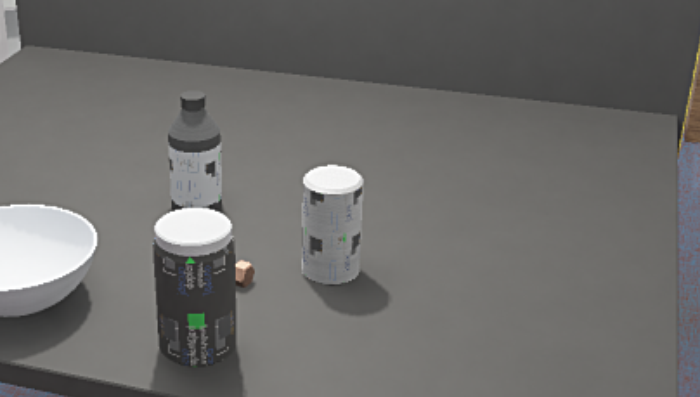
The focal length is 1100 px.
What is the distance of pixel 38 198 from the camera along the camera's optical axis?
1.412 m

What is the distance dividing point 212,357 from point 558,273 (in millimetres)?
430

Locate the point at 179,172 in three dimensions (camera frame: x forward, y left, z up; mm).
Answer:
(1352, 210, 32)

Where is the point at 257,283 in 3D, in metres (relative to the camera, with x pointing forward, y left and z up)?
(1.245, 0.105, -0.096)

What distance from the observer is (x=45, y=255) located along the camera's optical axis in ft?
4.103

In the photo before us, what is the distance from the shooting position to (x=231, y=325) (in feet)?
3.597

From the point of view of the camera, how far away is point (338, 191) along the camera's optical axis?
1.190 meters

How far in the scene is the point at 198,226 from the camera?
1.061 m

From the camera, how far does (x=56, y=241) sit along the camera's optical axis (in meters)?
1.252

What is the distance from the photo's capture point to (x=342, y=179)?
1212 mm

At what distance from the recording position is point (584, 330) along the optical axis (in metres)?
1.187

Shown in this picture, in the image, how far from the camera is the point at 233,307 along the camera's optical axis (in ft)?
3.582

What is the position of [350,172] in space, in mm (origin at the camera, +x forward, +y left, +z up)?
(1228, -1, 29)
